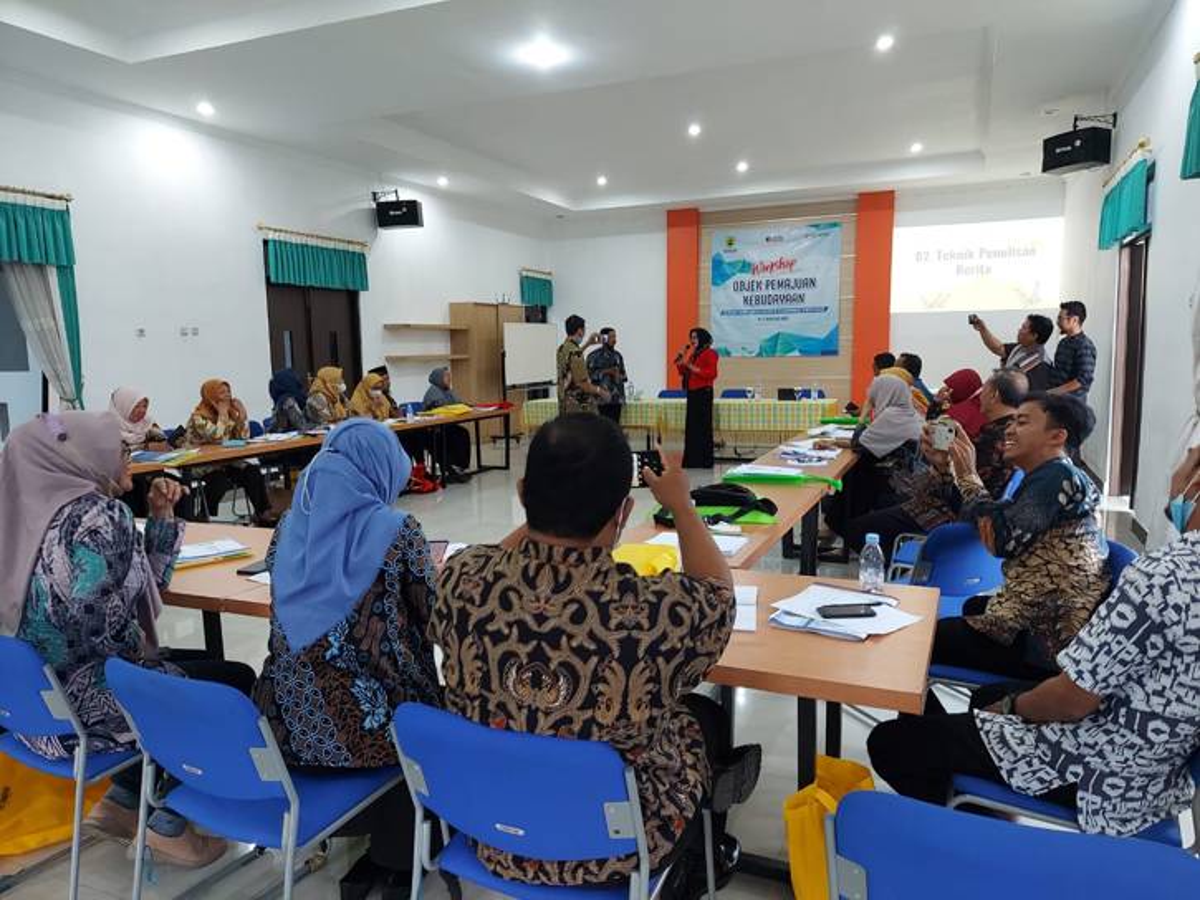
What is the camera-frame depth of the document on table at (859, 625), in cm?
188.9
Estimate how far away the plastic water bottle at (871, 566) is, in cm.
213.4
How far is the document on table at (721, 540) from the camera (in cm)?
254.5
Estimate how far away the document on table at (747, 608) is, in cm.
191.7
